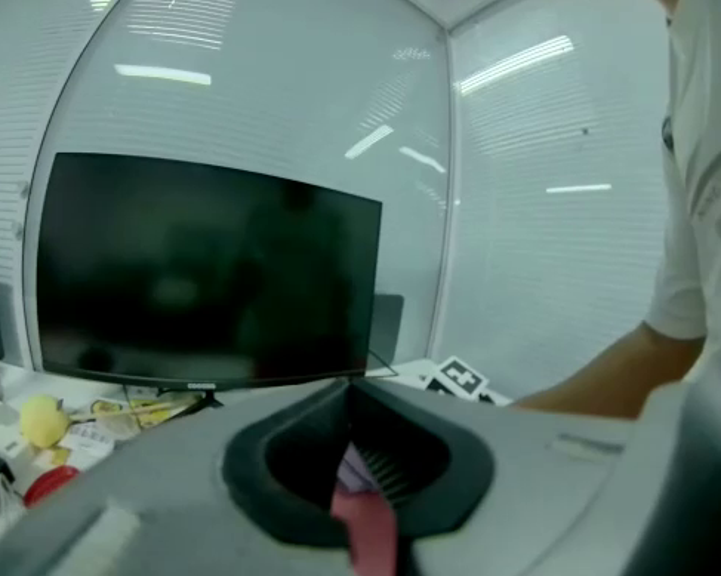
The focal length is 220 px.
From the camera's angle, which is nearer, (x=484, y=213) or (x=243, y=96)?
(x=243, y=96)

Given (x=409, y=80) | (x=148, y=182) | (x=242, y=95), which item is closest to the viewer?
(x=148, y=182)

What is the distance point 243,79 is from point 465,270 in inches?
36.55

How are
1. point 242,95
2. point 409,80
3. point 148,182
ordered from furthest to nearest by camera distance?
point 409,80
point 242,95
point 148,182

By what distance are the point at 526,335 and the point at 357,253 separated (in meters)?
0.605

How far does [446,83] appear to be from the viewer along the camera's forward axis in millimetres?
750

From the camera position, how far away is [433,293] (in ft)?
2.837

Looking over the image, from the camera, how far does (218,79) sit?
0.346 meters

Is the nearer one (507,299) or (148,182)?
(148,182)

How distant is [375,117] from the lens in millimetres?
597

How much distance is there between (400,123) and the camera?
65.1cm

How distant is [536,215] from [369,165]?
55.2 cm

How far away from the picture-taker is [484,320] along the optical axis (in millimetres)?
745

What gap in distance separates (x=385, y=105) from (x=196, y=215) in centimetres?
68.8

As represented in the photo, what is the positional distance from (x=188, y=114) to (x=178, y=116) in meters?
0.025

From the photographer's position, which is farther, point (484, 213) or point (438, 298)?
point (438, 298)

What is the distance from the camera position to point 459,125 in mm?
778

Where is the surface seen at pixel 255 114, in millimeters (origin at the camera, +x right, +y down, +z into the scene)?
(-251, -425, 419)

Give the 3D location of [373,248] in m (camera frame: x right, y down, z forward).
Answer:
(0.028, -0.081, 0.450)

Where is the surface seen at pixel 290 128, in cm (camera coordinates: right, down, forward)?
(-17.3, -41.1, 47.4)

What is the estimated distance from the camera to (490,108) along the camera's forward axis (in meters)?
0.661

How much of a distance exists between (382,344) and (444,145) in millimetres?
799

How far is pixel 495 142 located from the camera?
67.6 cm
